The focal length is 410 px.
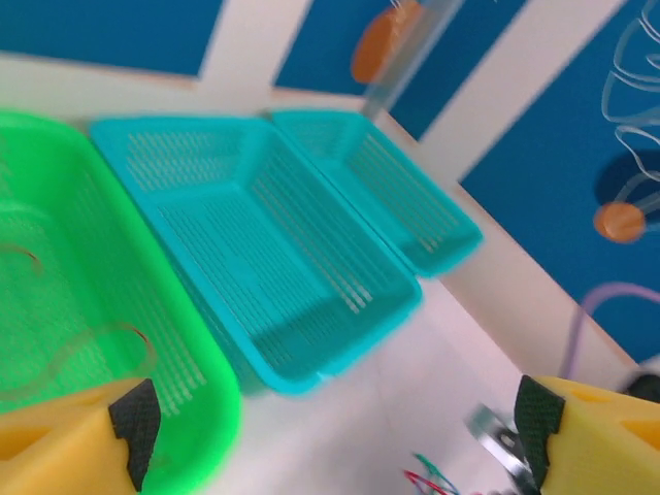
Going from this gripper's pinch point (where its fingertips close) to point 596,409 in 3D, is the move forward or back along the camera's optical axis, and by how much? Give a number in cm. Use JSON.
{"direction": "back", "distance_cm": 2.1}

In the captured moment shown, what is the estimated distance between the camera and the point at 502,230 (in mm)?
723

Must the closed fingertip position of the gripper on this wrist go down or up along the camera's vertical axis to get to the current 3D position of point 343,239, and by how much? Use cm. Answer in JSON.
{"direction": "up", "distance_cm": 4.4}

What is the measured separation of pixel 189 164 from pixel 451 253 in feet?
1.342

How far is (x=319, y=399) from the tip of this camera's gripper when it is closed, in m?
0.381

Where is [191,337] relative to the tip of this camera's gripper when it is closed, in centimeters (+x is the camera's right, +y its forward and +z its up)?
(-11.2, 22.6, -3.7)

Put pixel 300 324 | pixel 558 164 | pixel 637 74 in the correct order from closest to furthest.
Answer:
pixel 300 324
pixel 637 74
pixel 558 164

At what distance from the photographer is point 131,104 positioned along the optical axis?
0.492 m

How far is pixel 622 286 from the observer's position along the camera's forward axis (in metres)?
0.624

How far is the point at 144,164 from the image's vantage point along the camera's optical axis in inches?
18.93

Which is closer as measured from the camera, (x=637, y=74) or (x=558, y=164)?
(x=637, y=74)

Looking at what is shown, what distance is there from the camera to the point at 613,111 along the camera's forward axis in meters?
0.594

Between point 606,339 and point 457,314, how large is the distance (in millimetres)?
237

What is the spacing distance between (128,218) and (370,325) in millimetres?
269

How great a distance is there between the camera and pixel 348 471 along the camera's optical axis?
0.410m

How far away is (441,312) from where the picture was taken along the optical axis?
676mm

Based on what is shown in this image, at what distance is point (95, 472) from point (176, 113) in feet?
1.801

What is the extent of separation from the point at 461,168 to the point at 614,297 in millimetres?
325

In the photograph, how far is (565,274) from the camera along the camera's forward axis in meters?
0.671

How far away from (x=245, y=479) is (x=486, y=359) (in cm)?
44.2

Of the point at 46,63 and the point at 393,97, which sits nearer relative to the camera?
the point at 46,63

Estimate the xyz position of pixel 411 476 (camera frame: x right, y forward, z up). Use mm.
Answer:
(90, 443, -253)

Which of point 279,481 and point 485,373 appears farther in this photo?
point 485,373

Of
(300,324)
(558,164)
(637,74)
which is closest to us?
(300,324)

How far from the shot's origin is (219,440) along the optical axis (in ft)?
0.910

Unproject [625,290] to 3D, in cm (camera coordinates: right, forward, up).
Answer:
(45.7, 62.2, -6.7)

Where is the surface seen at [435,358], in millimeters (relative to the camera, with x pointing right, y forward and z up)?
(154, 594, -163)
